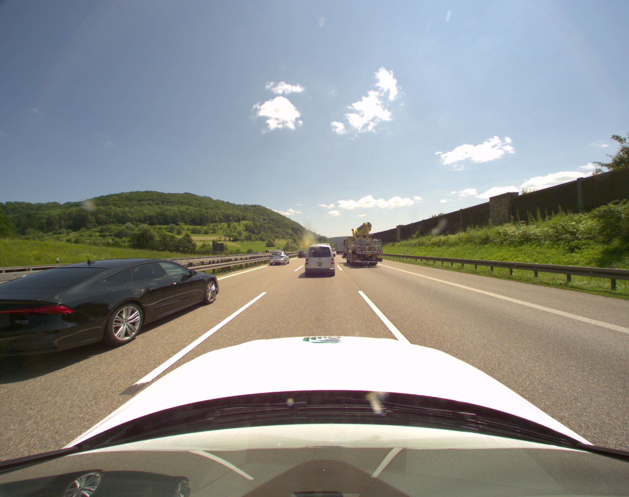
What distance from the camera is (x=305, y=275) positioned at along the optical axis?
43.4 ft

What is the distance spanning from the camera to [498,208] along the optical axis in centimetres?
2132

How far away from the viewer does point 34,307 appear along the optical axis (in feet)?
9.34

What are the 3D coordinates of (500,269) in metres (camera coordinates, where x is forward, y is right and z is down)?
(12.23, 9.44, 1.15)

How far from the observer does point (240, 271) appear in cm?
1791

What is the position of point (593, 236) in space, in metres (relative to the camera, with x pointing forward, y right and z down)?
(11.74, 13.68, -0.52)

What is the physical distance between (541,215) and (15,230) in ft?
273

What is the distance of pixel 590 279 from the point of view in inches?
326

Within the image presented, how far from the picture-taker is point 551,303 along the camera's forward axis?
6098mm

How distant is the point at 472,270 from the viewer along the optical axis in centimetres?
1363

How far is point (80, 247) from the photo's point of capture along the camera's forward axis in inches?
1240

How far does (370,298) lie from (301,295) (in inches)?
88.5

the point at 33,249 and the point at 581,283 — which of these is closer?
the point at 581,283

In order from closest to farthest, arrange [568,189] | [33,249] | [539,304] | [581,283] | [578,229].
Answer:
1. [539,304]
2. [581,283]
3. [578,229]
4. [568,189]
5. [33,249]

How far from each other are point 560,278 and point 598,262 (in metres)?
2.94

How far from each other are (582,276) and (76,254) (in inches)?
1748

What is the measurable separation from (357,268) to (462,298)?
465 inches

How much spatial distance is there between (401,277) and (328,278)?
3.74 meters

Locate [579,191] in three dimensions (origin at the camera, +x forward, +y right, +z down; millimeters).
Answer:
(15089, 16678, -3533)

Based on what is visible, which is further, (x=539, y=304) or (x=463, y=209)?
(x=463, y=209)

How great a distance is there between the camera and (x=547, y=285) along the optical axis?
8783 mm

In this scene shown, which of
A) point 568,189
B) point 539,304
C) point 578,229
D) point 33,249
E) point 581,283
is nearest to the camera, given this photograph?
point 539,304
